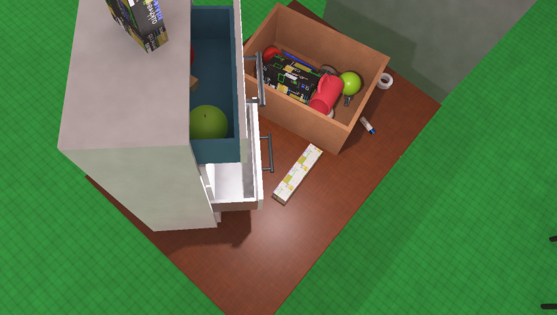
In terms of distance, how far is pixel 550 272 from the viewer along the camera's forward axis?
2.04 meters

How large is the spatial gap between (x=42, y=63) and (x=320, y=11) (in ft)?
5.92

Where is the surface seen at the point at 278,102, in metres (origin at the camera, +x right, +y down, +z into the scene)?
(-0.001, -0.164, 1.111)

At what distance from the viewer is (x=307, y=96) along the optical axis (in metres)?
1.13

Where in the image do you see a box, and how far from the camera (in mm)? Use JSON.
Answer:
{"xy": [297, 174], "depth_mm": 1128}

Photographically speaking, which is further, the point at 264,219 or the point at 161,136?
the point at 264,219

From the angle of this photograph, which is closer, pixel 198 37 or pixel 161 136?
pixel 161 136

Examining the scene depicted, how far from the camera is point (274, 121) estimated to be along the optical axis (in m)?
1.23

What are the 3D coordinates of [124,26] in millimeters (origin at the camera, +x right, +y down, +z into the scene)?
(-246, -209, 602)

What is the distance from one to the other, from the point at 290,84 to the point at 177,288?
49.30 inches

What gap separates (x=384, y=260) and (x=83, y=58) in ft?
5.88

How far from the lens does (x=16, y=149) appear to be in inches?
81.09

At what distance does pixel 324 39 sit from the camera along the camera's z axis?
1.22 meters

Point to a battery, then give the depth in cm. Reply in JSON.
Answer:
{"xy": [367, 125], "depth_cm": 123.8}

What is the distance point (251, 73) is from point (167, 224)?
22.82 inches

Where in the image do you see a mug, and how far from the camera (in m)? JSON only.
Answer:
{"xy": [326, 93], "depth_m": 1.100}

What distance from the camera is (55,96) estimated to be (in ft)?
7.21

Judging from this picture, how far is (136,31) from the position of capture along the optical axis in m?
0.56

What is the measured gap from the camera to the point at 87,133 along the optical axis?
1.782 ft

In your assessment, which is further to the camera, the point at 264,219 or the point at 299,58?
the point at 299,58
